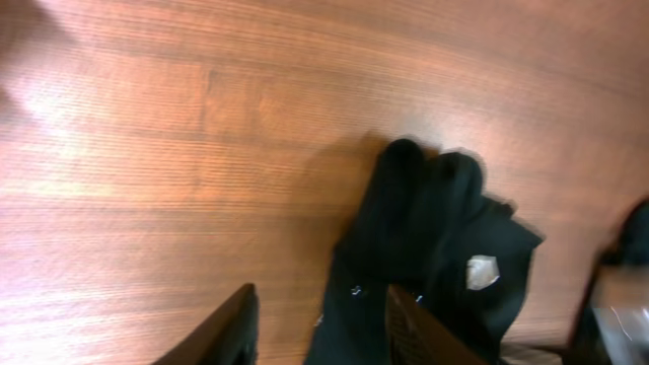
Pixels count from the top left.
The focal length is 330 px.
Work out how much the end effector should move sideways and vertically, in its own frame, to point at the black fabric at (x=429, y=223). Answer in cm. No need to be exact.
Move the gripper 9 cm right and 9 cm down.
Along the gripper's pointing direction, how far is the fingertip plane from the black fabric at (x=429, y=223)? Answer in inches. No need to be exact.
Around 7 in to go.
